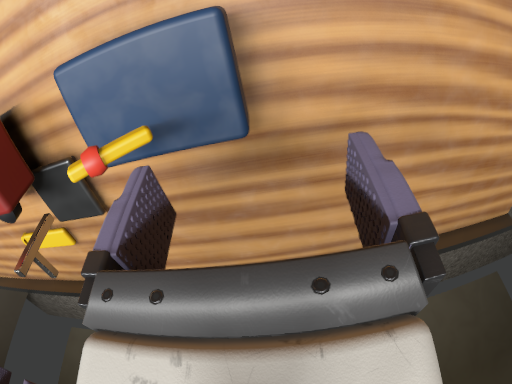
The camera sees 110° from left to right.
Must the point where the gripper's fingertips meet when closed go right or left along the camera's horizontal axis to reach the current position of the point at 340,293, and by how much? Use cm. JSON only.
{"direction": "right", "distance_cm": 2.2}

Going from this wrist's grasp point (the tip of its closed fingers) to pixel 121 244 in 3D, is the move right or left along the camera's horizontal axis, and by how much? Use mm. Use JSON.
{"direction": "left", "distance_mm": 49}

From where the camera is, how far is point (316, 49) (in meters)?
0.263

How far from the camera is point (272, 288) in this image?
2.44 inches

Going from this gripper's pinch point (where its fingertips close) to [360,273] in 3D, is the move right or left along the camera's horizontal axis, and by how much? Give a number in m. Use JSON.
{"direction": "right", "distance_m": 0.028}

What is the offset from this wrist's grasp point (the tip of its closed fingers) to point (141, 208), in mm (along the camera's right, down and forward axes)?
(-48, 14, -21)

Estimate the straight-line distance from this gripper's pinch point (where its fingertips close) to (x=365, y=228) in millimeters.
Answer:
59

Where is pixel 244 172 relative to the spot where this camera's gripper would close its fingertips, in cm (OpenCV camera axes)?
(-1.4, -2.0, 24.3)

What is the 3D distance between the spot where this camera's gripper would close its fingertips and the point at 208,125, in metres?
0.131

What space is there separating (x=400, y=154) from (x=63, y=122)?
0.497 meters

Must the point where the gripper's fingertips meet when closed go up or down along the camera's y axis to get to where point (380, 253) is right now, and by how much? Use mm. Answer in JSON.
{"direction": "down", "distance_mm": 23}

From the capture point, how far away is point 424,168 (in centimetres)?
38.0

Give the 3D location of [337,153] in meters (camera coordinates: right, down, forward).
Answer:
(0.114, -0.054, 0.358)

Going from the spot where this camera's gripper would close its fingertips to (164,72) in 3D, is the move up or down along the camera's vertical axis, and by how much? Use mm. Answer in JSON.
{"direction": "up", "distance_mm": 96}

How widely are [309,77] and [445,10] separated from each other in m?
0.207

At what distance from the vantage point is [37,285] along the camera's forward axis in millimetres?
586

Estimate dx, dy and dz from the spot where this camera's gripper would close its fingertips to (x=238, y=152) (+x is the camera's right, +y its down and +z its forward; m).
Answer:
(-0.021, -0.046, 0.221)

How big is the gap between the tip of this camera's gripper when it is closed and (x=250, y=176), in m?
0.249

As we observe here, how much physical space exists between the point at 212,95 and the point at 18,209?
334mm

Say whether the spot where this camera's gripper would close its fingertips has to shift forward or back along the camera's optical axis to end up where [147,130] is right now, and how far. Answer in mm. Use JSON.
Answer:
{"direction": "forward", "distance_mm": 48}
